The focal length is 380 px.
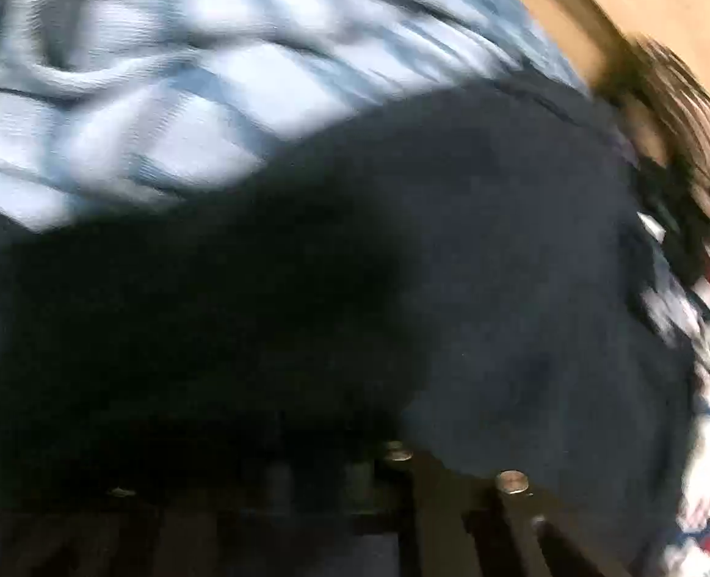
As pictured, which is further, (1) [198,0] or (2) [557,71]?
(2) [557,71]

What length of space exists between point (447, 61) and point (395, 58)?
47 millimetres

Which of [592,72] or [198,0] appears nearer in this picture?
[198,0]

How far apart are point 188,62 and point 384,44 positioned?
110mm

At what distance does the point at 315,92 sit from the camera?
0.132m

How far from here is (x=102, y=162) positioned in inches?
3.53

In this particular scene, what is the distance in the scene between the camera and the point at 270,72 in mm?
119

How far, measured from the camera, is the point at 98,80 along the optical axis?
0.272 ft

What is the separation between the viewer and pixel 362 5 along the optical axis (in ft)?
0.483

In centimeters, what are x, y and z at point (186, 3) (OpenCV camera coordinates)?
(-5.3, -9.5, 8.8)

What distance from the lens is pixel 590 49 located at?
33.7cm

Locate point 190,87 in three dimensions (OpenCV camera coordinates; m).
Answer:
(-0.053, -0.068, 0.103)

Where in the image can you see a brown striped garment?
[693, 119]

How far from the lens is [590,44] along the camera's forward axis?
0.331m

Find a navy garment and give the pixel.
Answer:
[498, 228]

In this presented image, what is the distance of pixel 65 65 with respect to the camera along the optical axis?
75mm

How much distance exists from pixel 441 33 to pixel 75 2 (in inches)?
8.40

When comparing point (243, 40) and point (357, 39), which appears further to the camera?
point (357, 39)

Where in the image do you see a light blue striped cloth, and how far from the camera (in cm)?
(99, 46), 7.7 cm

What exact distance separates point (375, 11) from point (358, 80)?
0.053 meters
